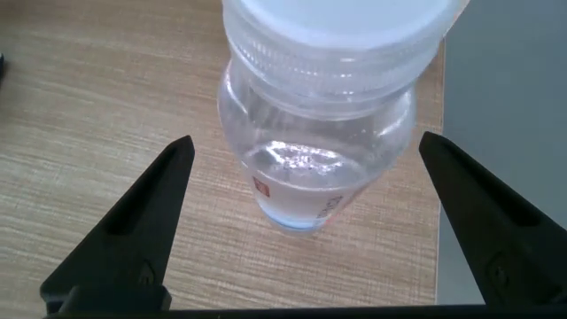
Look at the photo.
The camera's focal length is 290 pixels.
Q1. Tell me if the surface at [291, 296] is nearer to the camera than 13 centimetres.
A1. No

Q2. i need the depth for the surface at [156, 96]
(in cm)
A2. The depth is 26.8 centimetres.

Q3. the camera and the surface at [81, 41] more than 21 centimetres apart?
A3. Yes

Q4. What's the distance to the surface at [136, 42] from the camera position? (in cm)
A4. Somewhere near 29.0 centimetres.

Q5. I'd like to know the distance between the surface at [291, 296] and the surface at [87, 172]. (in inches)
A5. That's roughly 7.7 inches.

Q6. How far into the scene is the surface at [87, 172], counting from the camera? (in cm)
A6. It's 24.2 centimetres away.

